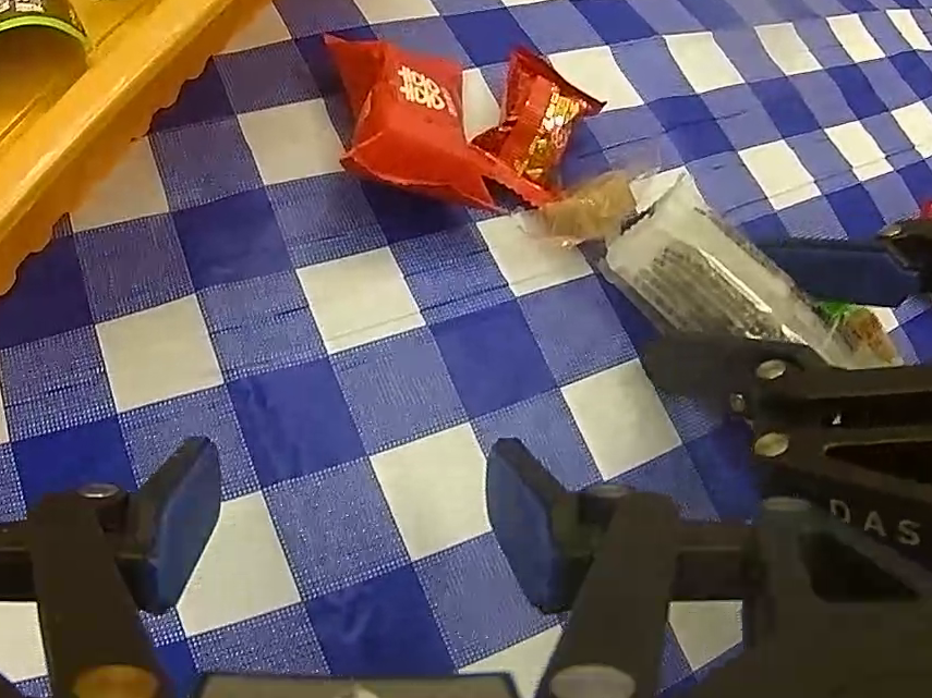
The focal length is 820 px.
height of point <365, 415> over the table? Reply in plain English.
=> Measured up from the table, point <365, 415> is at 0.0 centimetres.
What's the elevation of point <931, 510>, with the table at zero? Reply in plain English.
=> Measured up from the table, point <931, 510> is at 8.7 centimetres.
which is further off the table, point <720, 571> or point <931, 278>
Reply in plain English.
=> The one that's higher is point <720, 571>.
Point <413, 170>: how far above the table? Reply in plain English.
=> Measured up from the table, point <413, 170> is at 2.2 centimetres.
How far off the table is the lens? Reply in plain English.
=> The camera is 18.6 centimetres above the table.
